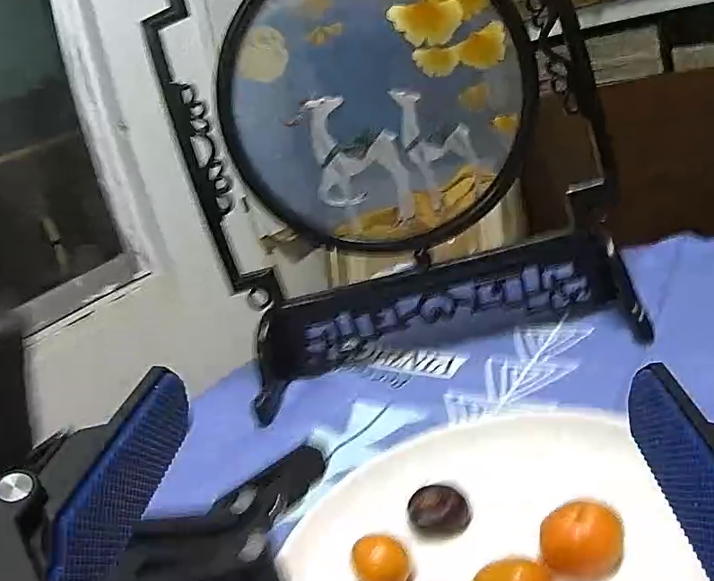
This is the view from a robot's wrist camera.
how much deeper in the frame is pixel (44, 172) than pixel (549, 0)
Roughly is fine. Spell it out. eight hundred sixty millimetres
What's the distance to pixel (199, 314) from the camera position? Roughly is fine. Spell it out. one thousand five hundred six millimetres
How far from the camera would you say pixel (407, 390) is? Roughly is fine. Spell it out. five hundred sixteen millimetres
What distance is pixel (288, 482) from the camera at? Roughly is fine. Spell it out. one hundred ninety-three millimetres
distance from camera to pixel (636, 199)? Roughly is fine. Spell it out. one thousand eighty-seven millimetres
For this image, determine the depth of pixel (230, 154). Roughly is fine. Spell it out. five hundred thirty-two millimetres
